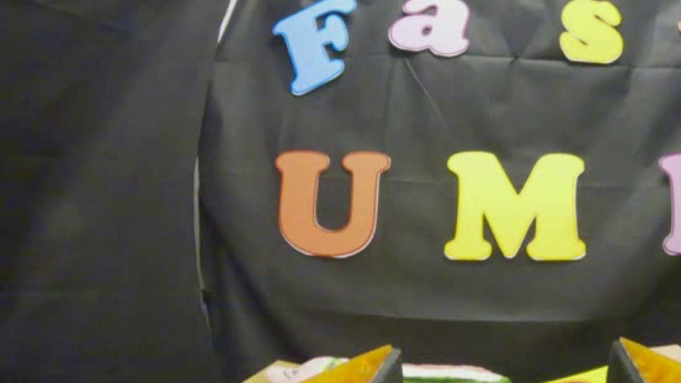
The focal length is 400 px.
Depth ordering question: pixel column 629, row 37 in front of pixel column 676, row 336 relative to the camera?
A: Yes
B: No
B
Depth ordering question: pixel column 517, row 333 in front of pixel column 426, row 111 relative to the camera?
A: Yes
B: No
A
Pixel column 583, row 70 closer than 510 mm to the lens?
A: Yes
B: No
B
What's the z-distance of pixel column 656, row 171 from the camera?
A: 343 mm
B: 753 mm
B
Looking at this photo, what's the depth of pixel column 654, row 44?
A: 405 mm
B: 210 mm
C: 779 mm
C
